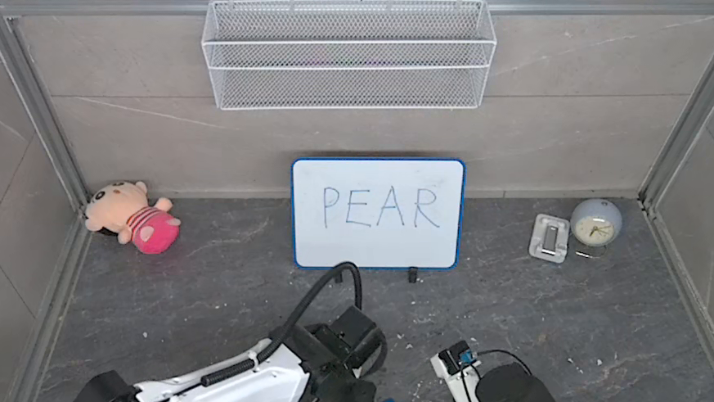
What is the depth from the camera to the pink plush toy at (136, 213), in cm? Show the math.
Edges: (89, 193), (182, 233)
Physical span: about 19.1 cm
Span in the image = sqrt((182 - 89)^2 + (233 - 193)^2) = 101 px
Focal length: about 600 px
Distance from the camera = focal length * physical span / span in the image = 600 * 19.1 / 101 = 113.5 cm
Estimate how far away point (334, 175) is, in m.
1.02
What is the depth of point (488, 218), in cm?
120.8
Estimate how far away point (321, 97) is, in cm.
97.4
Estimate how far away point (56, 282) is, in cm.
116.0
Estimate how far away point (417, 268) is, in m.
1.09
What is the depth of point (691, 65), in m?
1.04
